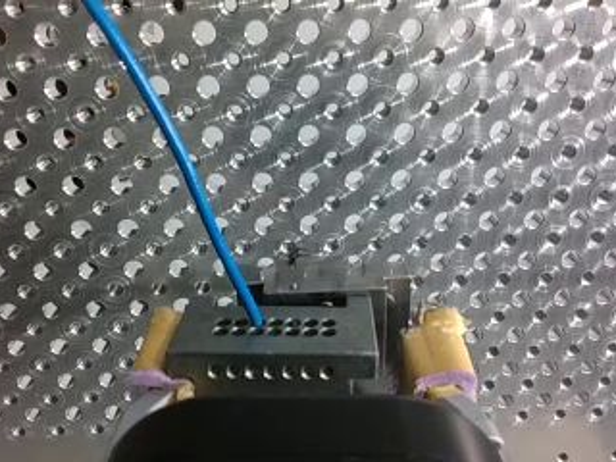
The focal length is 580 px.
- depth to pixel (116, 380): 28 cm
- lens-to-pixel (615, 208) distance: 26 cm
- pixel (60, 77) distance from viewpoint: 23 cm
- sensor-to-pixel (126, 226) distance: 25 cm
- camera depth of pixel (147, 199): 25 cm
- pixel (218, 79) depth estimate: 23 cm
